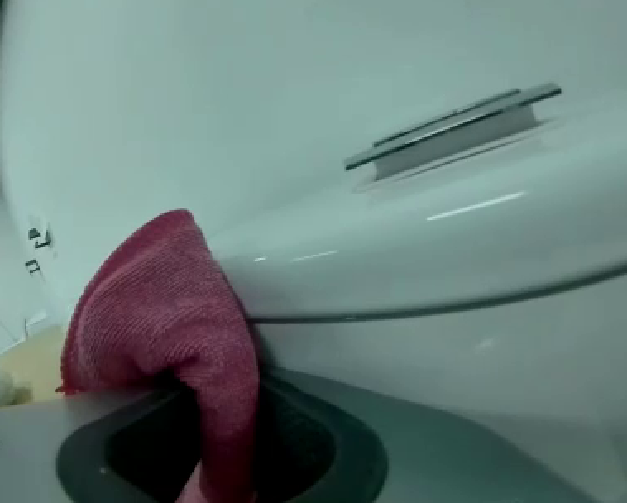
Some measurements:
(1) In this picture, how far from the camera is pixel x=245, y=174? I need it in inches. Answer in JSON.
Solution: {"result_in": 12}
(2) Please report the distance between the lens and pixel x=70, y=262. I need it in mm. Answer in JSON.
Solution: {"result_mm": 799}
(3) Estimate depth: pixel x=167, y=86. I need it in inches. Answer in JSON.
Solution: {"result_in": 12}
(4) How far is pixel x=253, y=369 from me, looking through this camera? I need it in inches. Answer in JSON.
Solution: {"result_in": 3}
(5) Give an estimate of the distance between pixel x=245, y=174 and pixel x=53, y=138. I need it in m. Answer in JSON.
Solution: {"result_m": 0.80}
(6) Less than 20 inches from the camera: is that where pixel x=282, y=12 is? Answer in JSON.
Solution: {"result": true}
